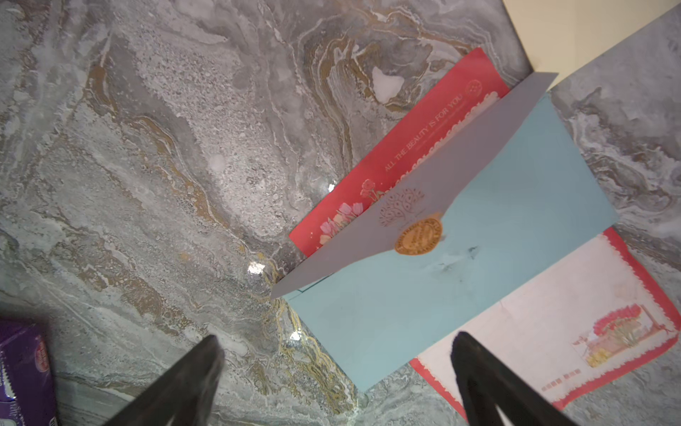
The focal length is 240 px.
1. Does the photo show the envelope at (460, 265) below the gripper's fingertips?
No.
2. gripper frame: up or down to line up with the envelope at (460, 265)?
The gripper should go down.
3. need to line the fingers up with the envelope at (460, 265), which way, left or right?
The envelope at (460, 265)? right.
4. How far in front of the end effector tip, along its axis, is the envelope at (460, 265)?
It's 7.7 cm.
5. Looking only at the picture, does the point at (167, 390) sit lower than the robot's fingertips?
Yes.
